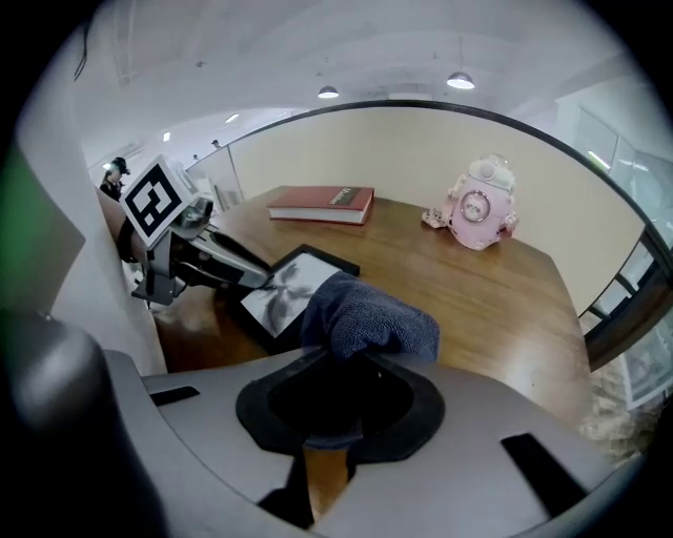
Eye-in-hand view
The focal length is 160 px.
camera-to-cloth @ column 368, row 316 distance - 96 millimetres.
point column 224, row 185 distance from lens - 991 millimetres.
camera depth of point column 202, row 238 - 142 millimetres.
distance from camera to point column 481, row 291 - 189 millimetres.
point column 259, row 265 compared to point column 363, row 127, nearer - Point column 259, row 265.
